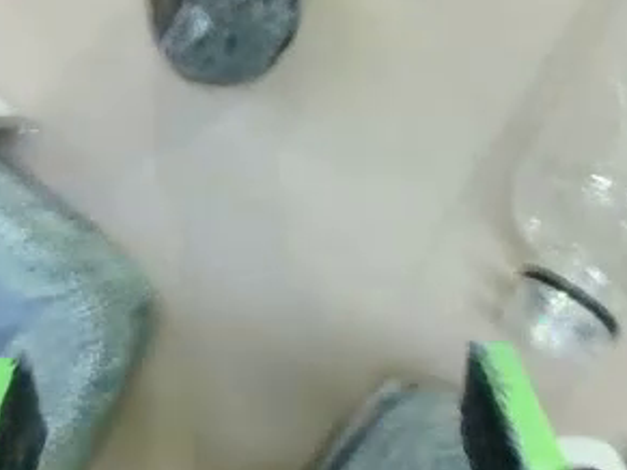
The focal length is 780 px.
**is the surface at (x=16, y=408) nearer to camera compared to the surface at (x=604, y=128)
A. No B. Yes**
B

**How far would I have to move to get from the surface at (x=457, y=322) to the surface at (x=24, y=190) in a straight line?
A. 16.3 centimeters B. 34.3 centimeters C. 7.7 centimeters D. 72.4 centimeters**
A

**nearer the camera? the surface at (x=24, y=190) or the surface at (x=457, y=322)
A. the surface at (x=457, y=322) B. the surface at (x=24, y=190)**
B

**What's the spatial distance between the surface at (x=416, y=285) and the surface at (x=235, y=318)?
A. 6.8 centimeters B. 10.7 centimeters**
A

